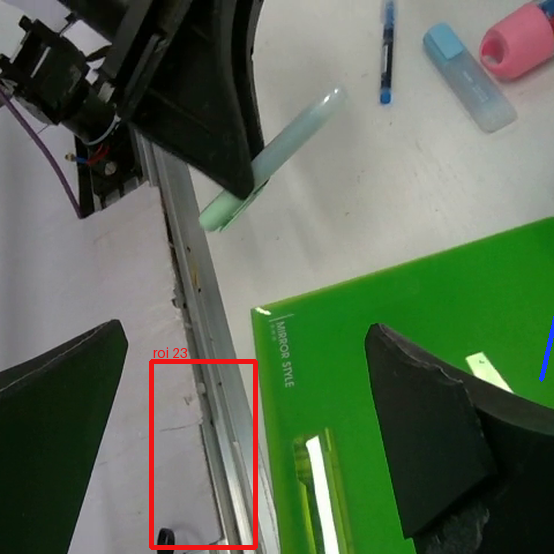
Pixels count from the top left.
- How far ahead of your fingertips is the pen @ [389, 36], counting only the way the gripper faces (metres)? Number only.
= 0.359
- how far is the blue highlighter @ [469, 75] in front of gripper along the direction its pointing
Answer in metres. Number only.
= 0.271
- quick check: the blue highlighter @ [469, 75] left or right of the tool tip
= right
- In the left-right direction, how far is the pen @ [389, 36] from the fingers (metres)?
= right 0.120
